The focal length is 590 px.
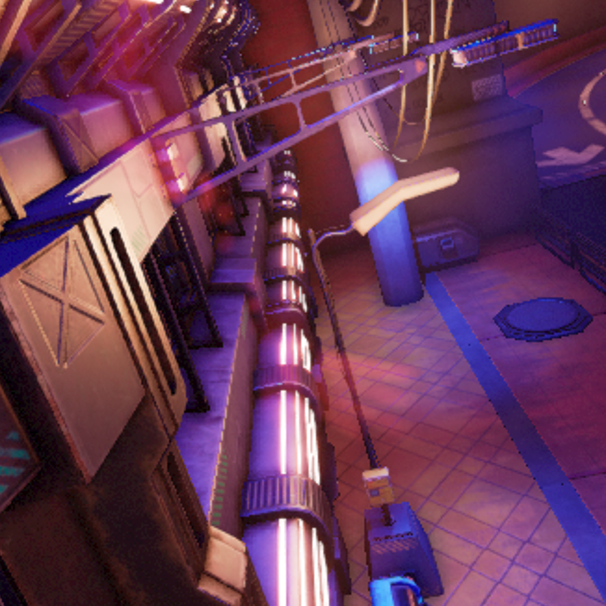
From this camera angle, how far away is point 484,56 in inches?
179

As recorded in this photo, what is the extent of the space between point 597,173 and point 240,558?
25.2 m

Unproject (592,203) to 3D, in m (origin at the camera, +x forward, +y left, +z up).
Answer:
(22.07, -10.07, 3.62)

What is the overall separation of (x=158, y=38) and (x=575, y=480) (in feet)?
31.7

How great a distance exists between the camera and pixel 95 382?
206 centimetres

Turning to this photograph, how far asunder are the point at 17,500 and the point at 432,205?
19.7 metres

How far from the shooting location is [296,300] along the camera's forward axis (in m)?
8.16

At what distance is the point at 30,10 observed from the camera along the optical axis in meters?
2.87

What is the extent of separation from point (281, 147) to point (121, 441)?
9.83 feet

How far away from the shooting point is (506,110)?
63.7ft

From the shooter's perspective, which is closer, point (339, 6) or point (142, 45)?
point (142, 45)

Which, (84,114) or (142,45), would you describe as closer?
(84,114)

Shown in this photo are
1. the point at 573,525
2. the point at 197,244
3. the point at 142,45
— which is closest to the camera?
the point at 142,45

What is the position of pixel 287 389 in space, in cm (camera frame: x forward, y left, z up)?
(650, 21, -91)

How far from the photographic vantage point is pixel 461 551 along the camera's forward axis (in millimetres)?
10018

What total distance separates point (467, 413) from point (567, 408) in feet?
6.12

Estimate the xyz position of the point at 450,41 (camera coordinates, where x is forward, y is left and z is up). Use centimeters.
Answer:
(455, -110, 200)

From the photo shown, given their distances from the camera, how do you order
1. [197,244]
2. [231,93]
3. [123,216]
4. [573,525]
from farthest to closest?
[231,93], [573,525], [197,244], [123,216]

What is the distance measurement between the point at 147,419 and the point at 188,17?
5.40 m

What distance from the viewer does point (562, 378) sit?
13.3m

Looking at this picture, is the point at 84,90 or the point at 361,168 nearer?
the point at 84,90

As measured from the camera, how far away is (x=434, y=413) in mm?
13267

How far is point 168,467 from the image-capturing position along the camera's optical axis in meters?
2.91
